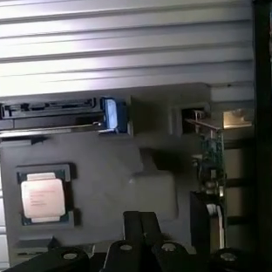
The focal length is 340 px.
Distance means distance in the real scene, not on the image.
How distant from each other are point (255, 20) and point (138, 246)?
0.277m

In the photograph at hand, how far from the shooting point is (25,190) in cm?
33.0

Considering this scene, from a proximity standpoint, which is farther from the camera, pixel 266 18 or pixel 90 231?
pixel 90 231

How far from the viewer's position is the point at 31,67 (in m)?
0.343

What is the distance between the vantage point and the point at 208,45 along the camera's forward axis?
1.127 ft

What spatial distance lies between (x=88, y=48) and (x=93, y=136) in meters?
0.089

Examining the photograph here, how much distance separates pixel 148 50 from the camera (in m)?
0.344

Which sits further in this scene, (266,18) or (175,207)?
(266,18)

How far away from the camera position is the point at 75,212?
1.138ft

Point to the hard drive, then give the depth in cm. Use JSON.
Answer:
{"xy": [52, 118], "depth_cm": 19.4}

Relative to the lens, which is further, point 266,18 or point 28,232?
point 28,232

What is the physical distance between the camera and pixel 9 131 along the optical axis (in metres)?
0.193

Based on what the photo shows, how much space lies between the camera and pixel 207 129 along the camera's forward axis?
274 millimetres

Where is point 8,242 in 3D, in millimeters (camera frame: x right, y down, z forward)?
(-132, 111, 349)

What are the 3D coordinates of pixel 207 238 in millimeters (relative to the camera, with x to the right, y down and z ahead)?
(57, 83, 284)

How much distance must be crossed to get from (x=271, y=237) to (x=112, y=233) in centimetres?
15.4

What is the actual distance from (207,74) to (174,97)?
4.2 centimetres

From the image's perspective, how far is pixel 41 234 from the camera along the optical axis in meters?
0.347

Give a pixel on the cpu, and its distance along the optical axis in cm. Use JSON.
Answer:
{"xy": [44, 196], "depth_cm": 33.1}
